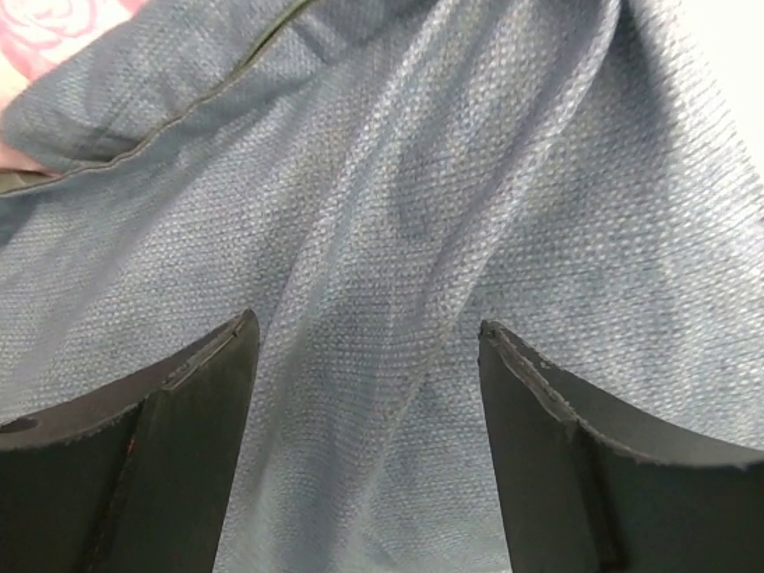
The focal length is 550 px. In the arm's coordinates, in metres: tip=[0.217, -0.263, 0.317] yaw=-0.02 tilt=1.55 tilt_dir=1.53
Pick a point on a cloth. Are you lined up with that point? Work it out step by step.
Cloth: pixel (485, 129)
Spot straight below the gripper: (267, 414)
Error right in the picture ~ 0.015 m
Error up in the picture ~ 0.054 m
Picture right, in the arm's axes = (cos(yaw), sin(yaw)) = (cos(-0.02), sin(-0.02)) = (1.000, -0.020)
Picture up, in the arm's axes = (-sin(yaw), cos(yaw)) = (0.020, 1.000)
Move = error right * picture right + error up * picture up = 0.015 * (1.000, -0.020) + 0.054 * (0.020, 1.000) = (0.016, 0.054) m
Target = tip + move = (0.217, -0.263) + (0.016, 0.054) = (0.233, -0.209) m
Distance to move = sqrt(0.016**2 + 0.054**2) = 0.056 m
Lined up (within 0.02 m)? 0.056 >= 0.02, so no
